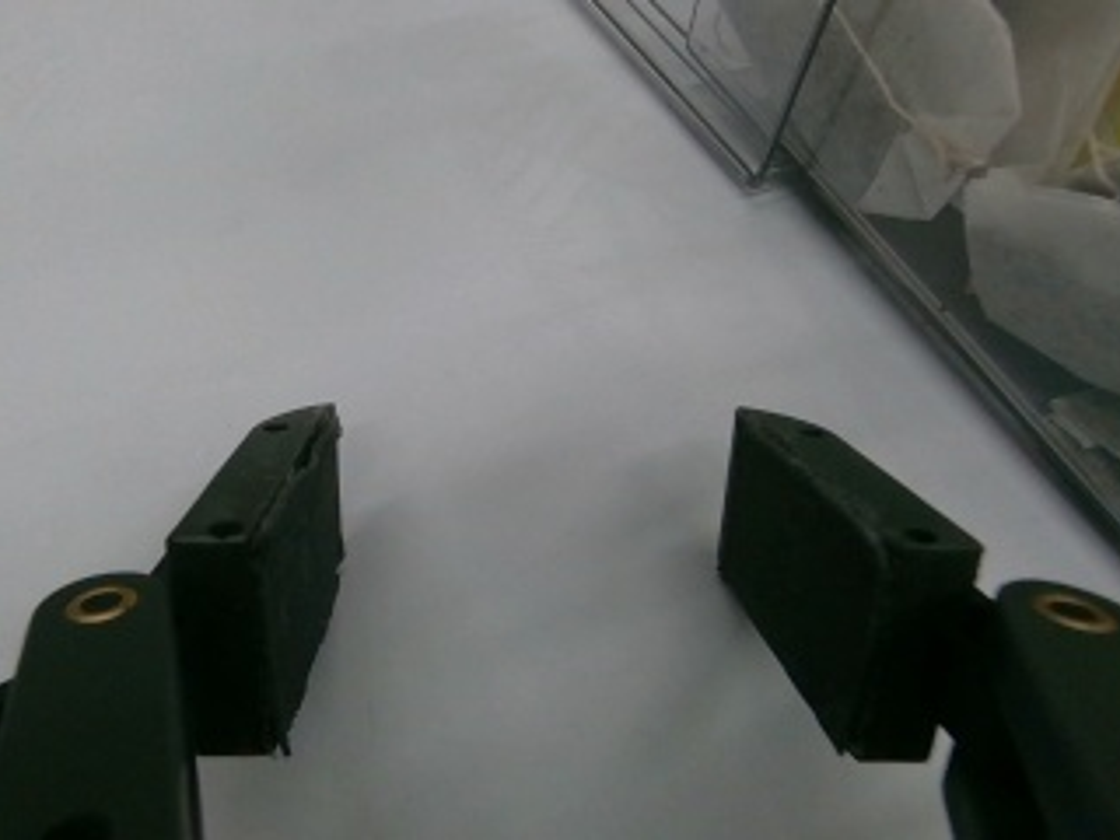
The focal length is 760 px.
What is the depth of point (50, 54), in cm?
17.5
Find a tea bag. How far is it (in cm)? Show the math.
Pixel: (1083, 264)
Endpoints: (1067, 366), (1106, 202)
Span in pixels = √((1106 − 1067)² + (366 − 202)²) = 169 px
True span ≈ 2.3 cm
Distance = focal length × true span / span in pixels = 760 × 2.3 / 169 = 10.3 cm
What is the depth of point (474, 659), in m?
0.104
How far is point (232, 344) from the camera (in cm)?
13.2
